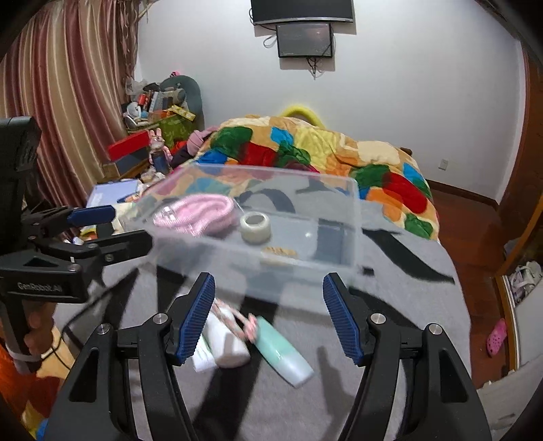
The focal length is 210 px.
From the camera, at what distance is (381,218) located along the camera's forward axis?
36.3 cm

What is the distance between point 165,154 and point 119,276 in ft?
3.43

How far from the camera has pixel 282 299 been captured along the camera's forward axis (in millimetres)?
194

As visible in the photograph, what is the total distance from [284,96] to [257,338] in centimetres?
170.8

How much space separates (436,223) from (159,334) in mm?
650

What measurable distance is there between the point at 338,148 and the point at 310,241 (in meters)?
0.61

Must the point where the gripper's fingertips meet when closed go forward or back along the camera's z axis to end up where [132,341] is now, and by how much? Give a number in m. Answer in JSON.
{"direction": "back", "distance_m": 0.068}

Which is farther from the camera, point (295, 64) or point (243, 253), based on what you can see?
point (295, 64)

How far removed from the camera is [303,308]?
19.4cm

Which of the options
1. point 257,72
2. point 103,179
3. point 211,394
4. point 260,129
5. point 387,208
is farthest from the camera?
point 257,72

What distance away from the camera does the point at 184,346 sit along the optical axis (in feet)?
0.21

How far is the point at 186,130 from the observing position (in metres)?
1.60

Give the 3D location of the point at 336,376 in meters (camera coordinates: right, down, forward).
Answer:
(0.058, 0.126, 0.136)

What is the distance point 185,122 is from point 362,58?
1.52 meters

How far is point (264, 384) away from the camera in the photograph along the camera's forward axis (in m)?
0.14

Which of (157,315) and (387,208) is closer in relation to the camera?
(157,315)

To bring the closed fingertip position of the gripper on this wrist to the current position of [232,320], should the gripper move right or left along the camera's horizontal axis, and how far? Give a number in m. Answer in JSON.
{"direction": "left", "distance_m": 0.030}

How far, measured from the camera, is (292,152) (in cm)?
75.8

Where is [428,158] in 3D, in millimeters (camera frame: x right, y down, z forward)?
(1385, -577, 1328)

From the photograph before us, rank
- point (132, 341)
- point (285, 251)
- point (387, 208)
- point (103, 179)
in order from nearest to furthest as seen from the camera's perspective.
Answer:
point (132, 341) → point (285, 251) → point (387, 208) → point (103, 179)

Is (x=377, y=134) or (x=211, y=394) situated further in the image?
(x=377, y=134)

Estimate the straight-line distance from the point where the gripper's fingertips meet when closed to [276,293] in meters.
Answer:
0.07

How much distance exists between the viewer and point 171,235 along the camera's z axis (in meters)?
0.18

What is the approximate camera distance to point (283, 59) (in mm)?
1229

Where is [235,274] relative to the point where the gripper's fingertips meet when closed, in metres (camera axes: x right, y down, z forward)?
(-0.031, 0.009, 0.063)

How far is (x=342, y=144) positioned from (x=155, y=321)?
0.83 meters

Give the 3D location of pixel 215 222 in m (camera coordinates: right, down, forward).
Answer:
(-0.065, -0.005, 0.259)
